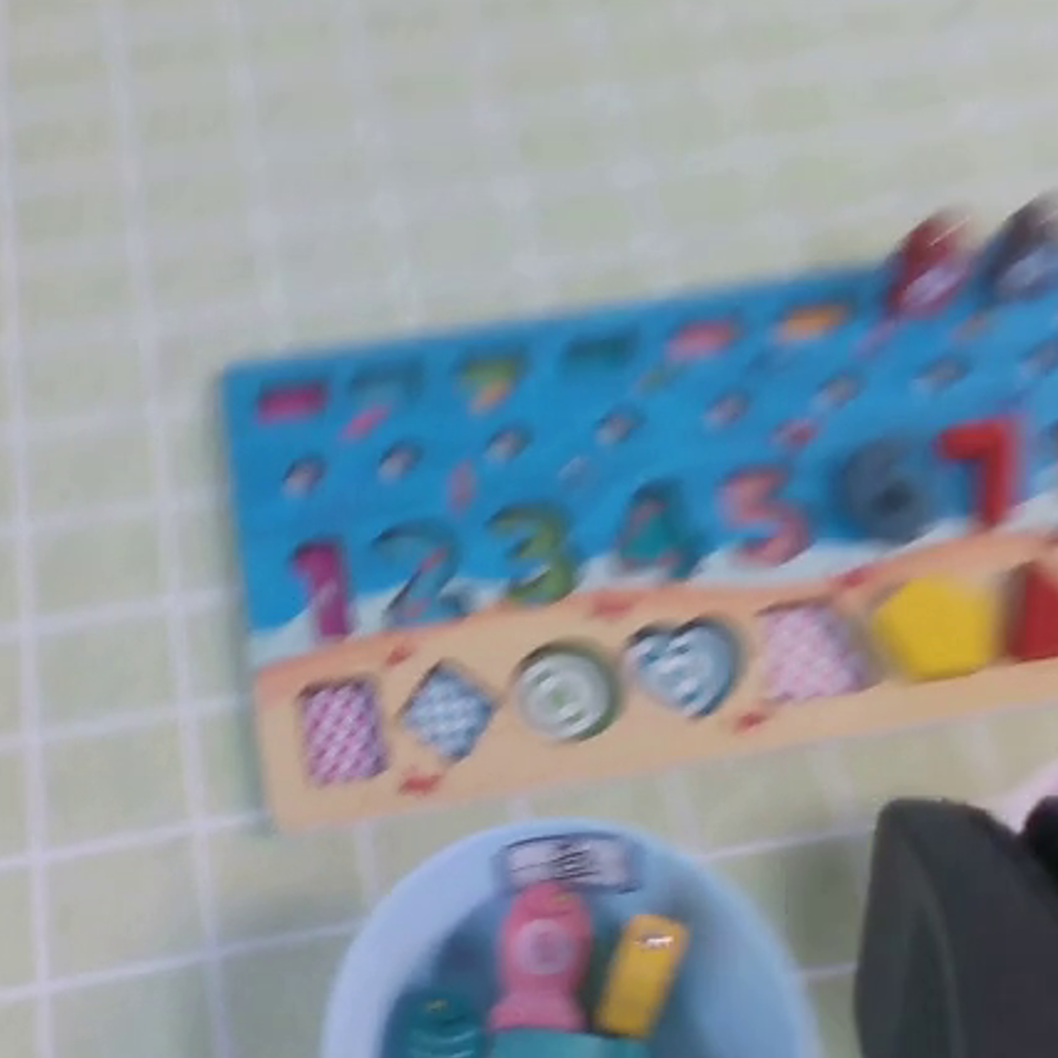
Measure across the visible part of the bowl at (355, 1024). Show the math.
Actual size ≈ 11.7 cm
Edges: (330, 996), (804, 996)
Size in the image = 804 - 330 = 474 px
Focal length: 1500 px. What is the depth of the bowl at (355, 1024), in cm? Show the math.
Depth = focal length · actual size / size in the image = 1500 · 11.7 / 474 = 37.0 cm
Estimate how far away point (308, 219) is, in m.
0.58
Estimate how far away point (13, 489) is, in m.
0.52
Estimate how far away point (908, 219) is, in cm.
57.2
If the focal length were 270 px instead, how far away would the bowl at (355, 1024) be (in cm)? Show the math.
Depth = focal length · actual size / size in the image = 270 · 11.7 / 474 = 6.7 cm
